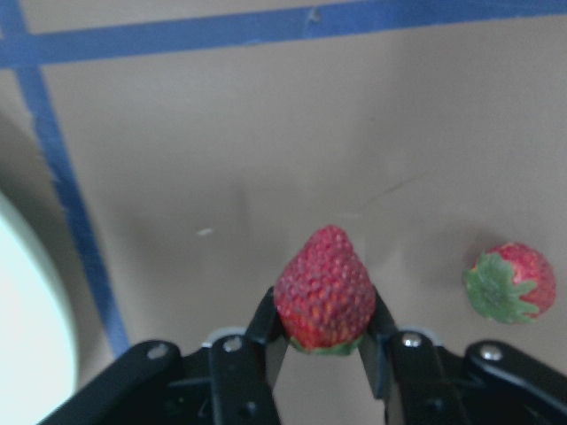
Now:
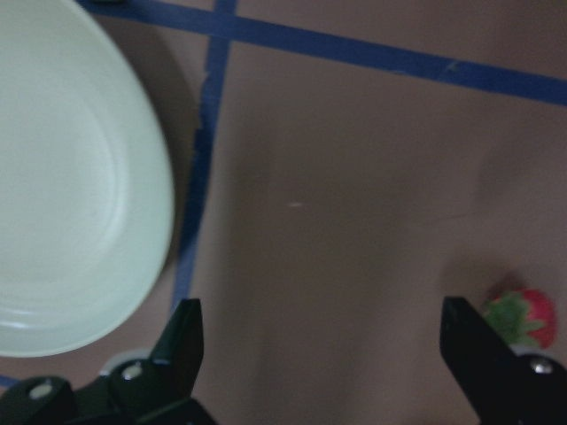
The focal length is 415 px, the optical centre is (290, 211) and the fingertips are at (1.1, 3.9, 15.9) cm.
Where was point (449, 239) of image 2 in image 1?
[397, 216]
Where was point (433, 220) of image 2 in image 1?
[369, 201]
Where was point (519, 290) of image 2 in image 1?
[495, 251]
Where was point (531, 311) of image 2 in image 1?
[516, 272]
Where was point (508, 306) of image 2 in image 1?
[489, 273]
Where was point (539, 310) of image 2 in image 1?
[524, 268]
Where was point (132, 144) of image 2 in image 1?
out of view
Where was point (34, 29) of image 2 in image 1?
out of view
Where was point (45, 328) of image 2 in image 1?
out of view
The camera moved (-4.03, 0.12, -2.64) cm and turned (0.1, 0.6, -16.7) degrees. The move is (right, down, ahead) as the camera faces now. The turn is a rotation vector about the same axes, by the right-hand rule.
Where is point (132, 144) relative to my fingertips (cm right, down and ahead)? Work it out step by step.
Match in image 1: out of view, so can't triangulate
Estimated depth ≈ 19.3 cm
Right of the camera = (x - centre x) · depth / focal length = (132 - 290) · 19.3 / 415 = -7.3 cm
Down from the camera = (y - centre y) · depth / focal length = (144 - 211) · 19.3 / 415 = -3.1 cm
Offset = (right, down, depth) - fingertips = (-7.3, -3.1, 19.3) - (1.1, 3.9, 15.9) = (-8.4, -7.0, 3.4) cm
Between the fingers? no
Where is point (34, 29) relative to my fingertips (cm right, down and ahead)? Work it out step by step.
Match in image 1: out of view, so can't triangulate
Estimated depth ≈ 17.8 cm
Right of the camera = (x - centre x) · depth / focal length = (34 - 290) · 17.8 / 415 = -11.0 cm
Down from the camera = (y - centre y) · depth / focal length = (29 - 211) · 17.8 / 415 = -7.8 cm
Offset = (right, down, depth) - fingertips = (-11.0, -7.8, 17.8) - (1.1, 3.9, 15.9) = (-12.1, -11.7, 1.9) cm
Between the fingers? no
